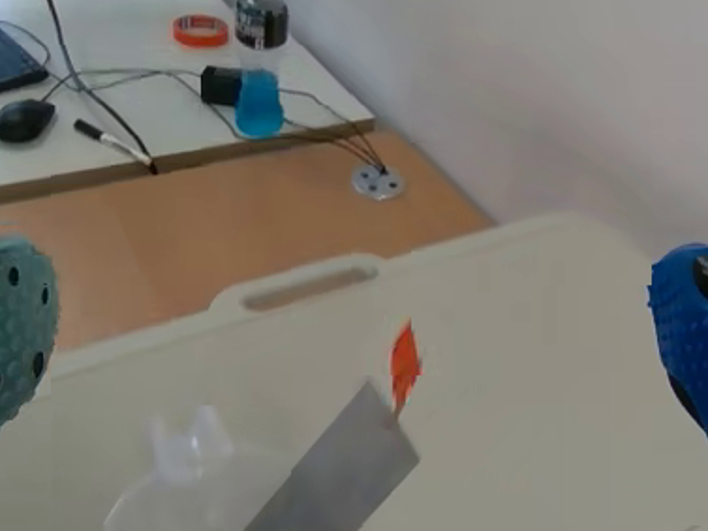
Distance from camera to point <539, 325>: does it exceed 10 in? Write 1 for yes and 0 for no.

1

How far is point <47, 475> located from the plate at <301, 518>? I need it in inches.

6.4 in.

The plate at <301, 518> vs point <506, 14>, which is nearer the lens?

The plate at <301, 518>.

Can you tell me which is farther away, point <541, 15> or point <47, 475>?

Point <541, 15>.

